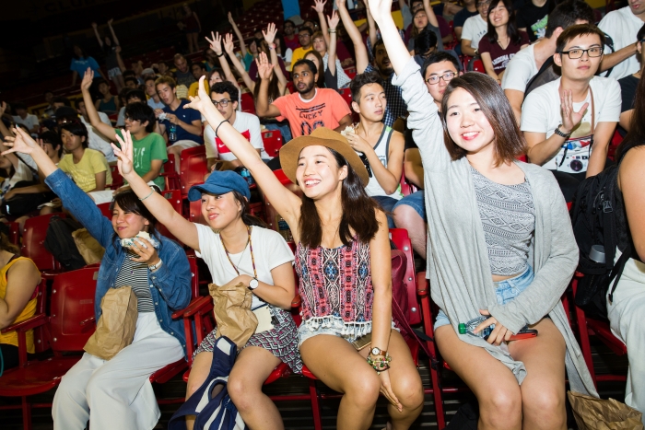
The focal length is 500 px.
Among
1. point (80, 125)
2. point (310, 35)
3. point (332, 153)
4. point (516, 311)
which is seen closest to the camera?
point (516, 311)

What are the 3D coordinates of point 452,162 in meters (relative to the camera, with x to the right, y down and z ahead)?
(0.50, -0.20, 1.93)

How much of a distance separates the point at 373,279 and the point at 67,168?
3.97 metres

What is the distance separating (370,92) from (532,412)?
6.98 feet

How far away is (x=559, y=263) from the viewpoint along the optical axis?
1.91m

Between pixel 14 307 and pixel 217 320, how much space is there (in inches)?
57.9

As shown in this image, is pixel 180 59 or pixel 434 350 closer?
pixel 434 350

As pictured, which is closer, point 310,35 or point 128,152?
point 128,152

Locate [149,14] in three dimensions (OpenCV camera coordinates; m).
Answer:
(-6.68, -7.76, 19.31)

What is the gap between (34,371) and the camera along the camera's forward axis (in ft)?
8.99

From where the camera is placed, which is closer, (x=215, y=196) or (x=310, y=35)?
(x=215, y=196)

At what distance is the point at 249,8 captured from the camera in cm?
1673

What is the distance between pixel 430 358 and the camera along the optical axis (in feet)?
7.08

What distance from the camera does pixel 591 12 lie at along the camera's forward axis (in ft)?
11.0

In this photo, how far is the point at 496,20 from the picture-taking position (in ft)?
14.7

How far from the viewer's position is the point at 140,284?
2.64 meters

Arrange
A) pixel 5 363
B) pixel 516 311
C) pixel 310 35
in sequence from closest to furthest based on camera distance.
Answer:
pixel 516 311 < pixel 5 363 < pixel 310 35

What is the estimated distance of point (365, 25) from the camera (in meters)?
7.33

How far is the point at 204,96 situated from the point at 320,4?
13.4 ft

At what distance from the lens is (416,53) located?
15.4ft

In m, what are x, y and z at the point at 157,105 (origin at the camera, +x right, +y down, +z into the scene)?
(-2.23, -1.48, 6.74)

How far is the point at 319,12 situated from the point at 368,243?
174 inches

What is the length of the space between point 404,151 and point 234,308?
5.75 feet
